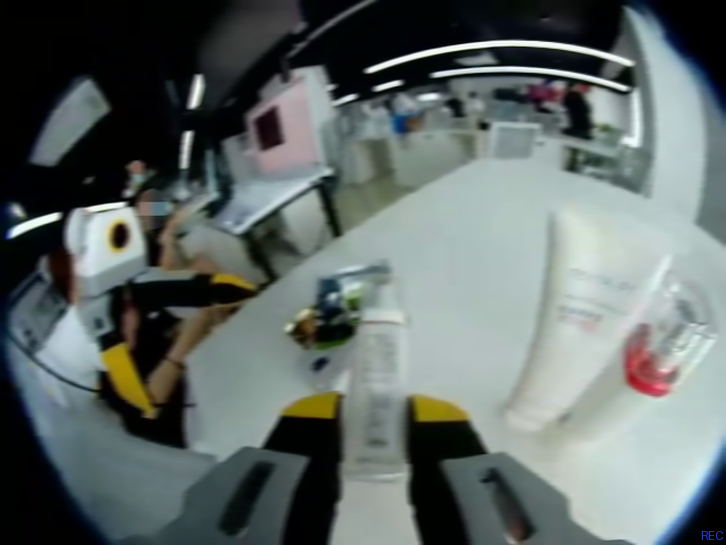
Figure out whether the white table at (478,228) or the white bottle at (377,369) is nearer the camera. the white bottle
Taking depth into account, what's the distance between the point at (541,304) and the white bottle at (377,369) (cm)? 8 cm
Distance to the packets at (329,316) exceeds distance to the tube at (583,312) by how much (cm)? 24 cm
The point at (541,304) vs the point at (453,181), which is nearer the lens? the point at (541,304)
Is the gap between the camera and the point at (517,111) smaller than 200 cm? no
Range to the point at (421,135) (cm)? 214 cm
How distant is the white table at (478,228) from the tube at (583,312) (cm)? 38 cm
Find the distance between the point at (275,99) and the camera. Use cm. 43 cm
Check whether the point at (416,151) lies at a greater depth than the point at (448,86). no
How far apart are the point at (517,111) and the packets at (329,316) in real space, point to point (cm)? 424 cm
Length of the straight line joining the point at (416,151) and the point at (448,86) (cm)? 197 cm
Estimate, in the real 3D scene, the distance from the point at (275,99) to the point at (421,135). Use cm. 215 cm
